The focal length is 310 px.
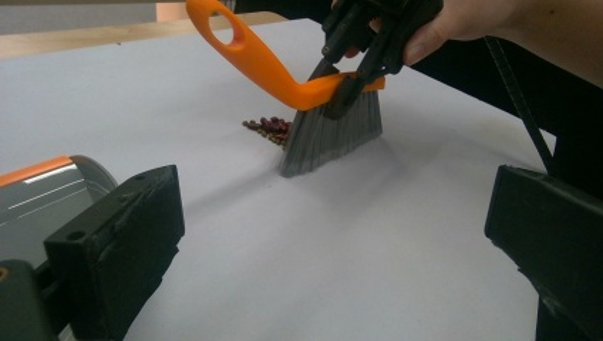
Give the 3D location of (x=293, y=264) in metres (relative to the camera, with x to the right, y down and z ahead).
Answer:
(-0.005, 0.062, 0.204)

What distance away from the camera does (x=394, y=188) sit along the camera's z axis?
0.949 ft

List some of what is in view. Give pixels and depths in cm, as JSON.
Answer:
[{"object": "brush", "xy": [323, 107], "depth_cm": 26.5}]

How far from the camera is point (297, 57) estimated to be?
0.474 meters

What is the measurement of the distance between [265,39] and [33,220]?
16.43 inches

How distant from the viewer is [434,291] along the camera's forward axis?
21.3 cm

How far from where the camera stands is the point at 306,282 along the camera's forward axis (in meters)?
0.197

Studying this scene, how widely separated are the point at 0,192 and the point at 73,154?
0.051 m

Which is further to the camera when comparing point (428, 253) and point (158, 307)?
point (428, 253)

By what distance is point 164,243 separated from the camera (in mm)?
76

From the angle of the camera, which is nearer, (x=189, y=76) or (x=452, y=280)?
(x=452, y=280)

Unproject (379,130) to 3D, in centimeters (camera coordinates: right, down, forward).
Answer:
(8.7, -4.6, 34.8)

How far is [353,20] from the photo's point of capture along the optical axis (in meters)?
0.254

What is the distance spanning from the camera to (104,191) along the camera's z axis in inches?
7.85

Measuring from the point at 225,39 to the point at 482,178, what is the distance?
1.298ft

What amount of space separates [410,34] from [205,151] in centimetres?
18.9

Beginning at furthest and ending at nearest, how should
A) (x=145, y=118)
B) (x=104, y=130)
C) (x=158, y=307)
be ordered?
1. (x=145, y=118)
2. (x=104, y=130)
3. (x=158, y=307)

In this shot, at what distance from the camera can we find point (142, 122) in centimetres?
27.5
